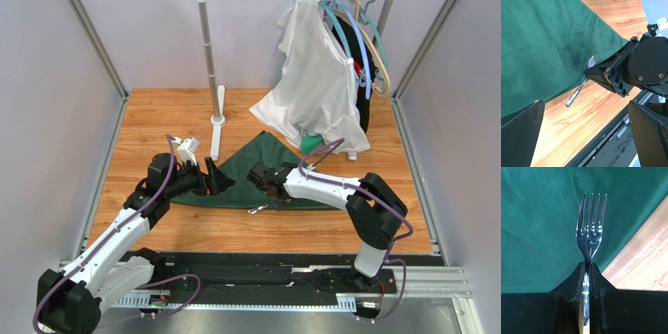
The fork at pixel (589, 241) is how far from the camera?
Approximately 13.4 cm.
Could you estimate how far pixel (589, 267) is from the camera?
Depth: 13.0 cm.
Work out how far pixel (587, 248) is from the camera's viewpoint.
13.5 cm from the camera.
